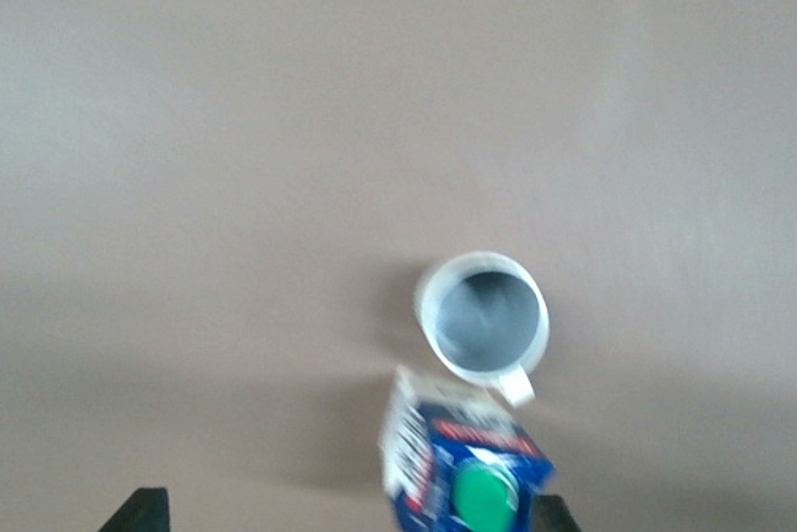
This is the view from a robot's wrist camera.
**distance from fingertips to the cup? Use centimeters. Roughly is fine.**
36 cm

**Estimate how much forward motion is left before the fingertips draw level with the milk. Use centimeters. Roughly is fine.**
14 cm

